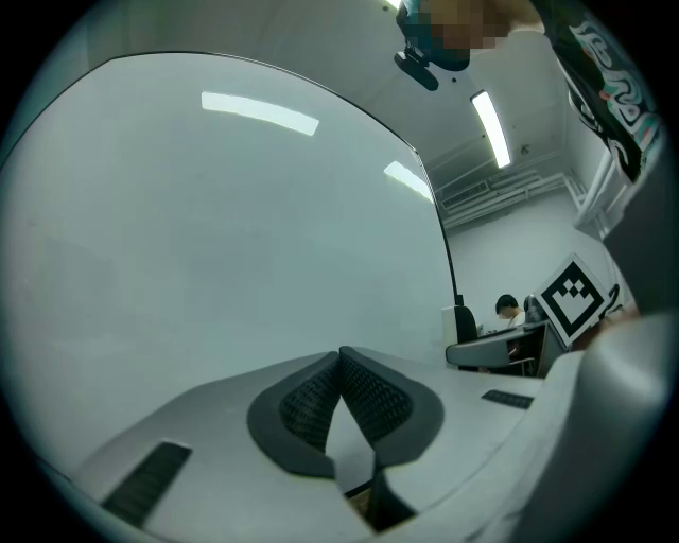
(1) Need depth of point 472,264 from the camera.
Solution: The camera is 259.6 cm from point 472,264.
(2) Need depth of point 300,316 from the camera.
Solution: The camera is 15.0 cm from point 300,316.
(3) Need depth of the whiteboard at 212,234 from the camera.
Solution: The camera is 12.1 cm from the whiteboard at 212,234.
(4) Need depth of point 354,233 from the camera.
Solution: The camera is 21.6 cm from point 354,233.
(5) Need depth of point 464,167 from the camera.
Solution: The camera is 207.9 cm from point 464,167.
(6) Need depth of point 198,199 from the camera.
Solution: The camera is 11.7 cm from point 198,199.
